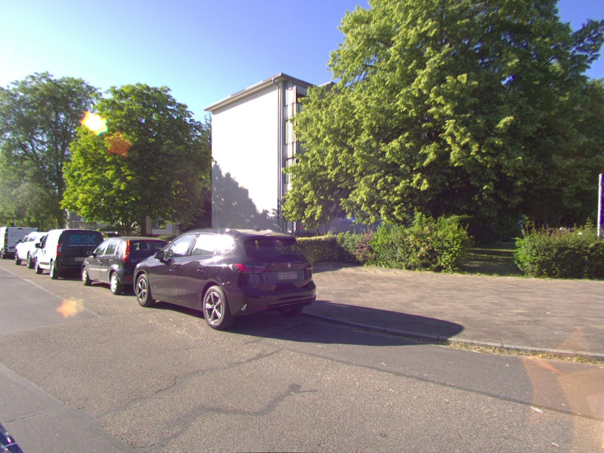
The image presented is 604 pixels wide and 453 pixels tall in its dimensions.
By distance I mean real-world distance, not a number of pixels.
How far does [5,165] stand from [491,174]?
50.8 meters

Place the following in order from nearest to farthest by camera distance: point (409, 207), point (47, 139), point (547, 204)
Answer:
point (409, 207) < point (547, 204) < point (47, 139)

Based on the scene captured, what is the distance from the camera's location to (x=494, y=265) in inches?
558

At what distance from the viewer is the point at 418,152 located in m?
14.4

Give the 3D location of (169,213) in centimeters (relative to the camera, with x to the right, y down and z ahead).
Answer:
(-827, -80, 2300)

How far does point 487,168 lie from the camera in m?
14.0

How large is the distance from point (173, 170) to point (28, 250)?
8.30m

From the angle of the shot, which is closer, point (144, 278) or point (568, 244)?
point (144, 278)

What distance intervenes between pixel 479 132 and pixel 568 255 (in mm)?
4891

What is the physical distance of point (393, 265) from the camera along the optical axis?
556 inches

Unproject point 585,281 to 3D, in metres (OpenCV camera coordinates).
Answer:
(8.06, 1.51, 11.31)

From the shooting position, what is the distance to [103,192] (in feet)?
70.2

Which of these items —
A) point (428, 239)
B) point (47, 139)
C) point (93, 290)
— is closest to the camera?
point (93, 290)

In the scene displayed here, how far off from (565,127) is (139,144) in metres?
20.6

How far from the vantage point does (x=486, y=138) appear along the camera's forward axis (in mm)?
13897

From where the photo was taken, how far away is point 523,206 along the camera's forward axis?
1635 centimetres

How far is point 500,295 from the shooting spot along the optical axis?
869cm

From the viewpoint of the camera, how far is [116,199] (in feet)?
69.8

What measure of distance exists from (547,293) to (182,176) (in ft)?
60.8

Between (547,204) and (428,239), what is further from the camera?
(547,204)

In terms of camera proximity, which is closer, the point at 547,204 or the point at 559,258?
the point at 559,258

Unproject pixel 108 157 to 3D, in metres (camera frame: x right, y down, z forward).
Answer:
(-11.18, -3.89, 21.03)

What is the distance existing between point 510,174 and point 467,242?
2.85 metres
